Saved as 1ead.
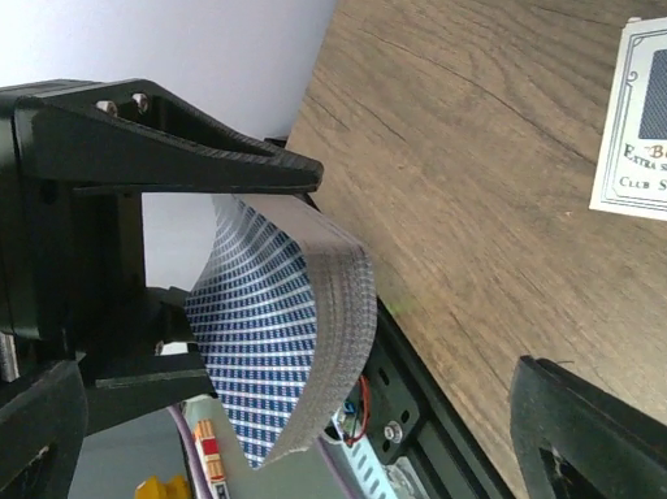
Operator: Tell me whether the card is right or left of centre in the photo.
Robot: right
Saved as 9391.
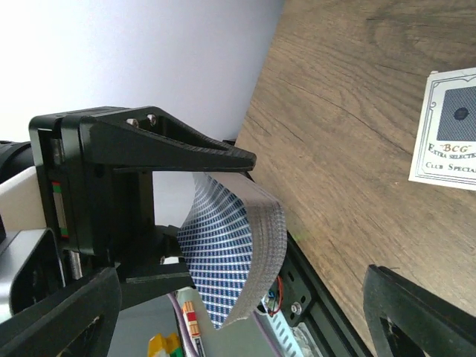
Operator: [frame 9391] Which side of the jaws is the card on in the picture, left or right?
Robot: right
